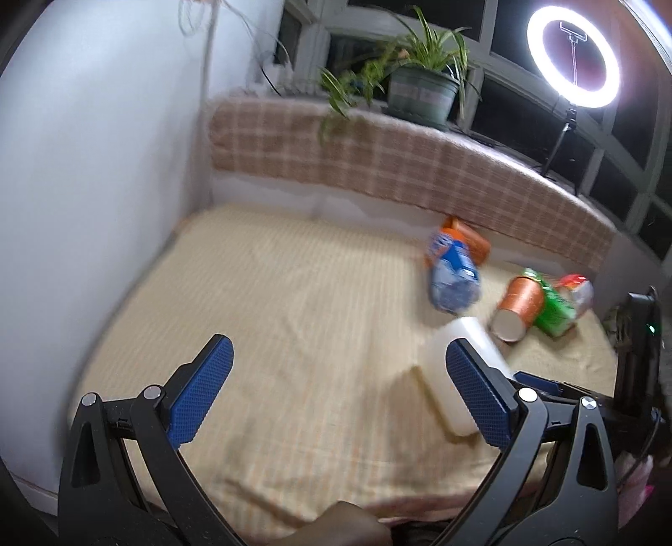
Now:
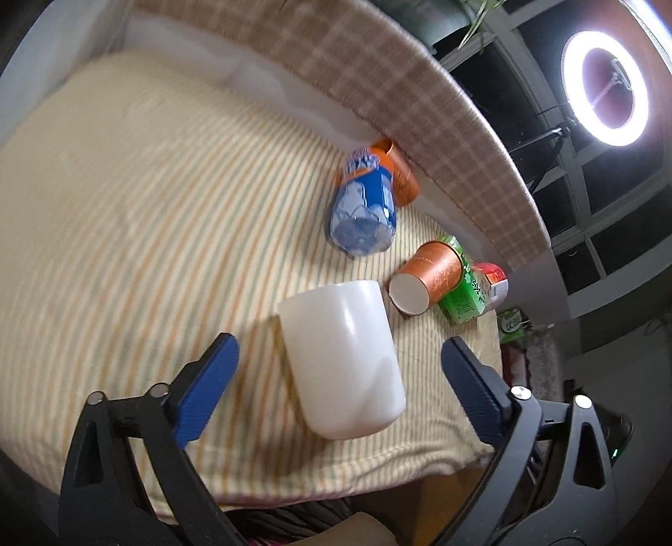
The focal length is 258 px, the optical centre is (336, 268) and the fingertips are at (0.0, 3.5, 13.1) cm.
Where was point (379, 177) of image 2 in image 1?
[455, 249]
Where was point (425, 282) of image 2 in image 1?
[516, 311]
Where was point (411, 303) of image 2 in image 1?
[511, 331]
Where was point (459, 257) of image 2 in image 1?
[537, 282]
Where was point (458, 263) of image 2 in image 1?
[537, 287]
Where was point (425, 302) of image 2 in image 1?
[521, 327]
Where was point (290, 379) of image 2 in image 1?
[436, 407]
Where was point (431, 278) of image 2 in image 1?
[520, 306]
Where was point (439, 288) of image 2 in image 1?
[528, 311]
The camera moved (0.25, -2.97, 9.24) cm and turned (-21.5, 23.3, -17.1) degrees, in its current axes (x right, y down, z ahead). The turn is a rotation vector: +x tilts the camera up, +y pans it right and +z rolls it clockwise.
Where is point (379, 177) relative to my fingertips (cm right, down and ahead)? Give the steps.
Match in image 1: (455, 249)
Lens distortion: too large to triangulate
Depth by eye ≈ 26.9 cm
Right of the camera ≈ 4.8 cm
Down from the camera ≈ -10.1 cm
Offset = (right, down, depth) − fingertips = (4.8, -10.1, 26.9) − (0.0, 3.5, 13.1) = (4.8, -13.6, 13.8) cm
Between the fingers? no
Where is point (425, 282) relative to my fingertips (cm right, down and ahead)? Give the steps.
Match in image 1: (516, 311)
Lens distortion: too large to triangulate
Depth by eye ≈ 27.3 cm
Right of the camera ≈ 9.9 cm
Down from the camera ≈ 1.5 cm
Offset = (right, down, depth) − fingertips = (9.9, 1.5, 27.3) − (0.0, 3.5, 13.1) = (9.9, -2.0, 14.2) cm
Between the fingers? no
